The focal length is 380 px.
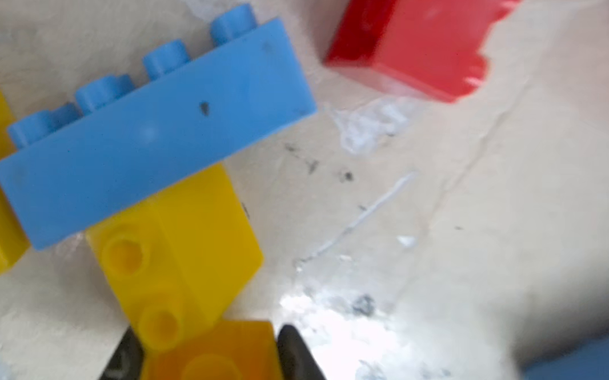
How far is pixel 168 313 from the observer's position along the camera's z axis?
0.256ft

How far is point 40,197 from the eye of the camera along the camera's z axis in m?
0.07

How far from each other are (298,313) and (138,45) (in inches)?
3.37

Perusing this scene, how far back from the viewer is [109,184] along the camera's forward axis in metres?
0.07

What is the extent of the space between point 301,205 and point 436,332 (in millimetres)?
56

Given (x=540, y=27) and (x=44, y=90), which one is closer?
(x=44, y=90)

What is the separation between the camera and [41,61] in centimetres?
8.5

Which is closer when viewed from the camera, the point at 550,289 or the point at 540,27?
the point at 540,27

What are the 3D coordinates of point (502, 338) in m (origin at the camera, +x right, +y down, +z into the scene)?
(0.056, 0.040, 0.140)

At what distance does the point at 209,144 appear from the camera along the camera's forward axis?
0.232ft

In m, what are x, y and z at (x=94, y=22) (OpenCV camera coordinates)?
(-0.054, -0.040, 0.086)

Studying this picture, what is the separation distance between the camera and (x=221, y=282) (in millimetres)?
88

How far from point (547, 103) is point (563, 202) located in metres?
0.03

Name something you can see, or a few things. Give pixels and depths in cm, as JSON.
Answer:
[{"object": "light blue brick", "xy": [151, 137], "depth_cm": 6.8}, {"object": "tilted yellow brick", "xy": [175, 259], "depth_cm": 7.6}]

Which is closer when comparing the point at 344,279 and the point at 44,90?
the point at 44,90

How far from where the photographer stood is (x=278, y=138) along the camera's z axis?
0.11 metres

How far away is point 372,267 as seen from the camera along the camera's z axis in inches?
4.87

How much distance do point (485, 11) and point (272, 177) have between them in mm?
60
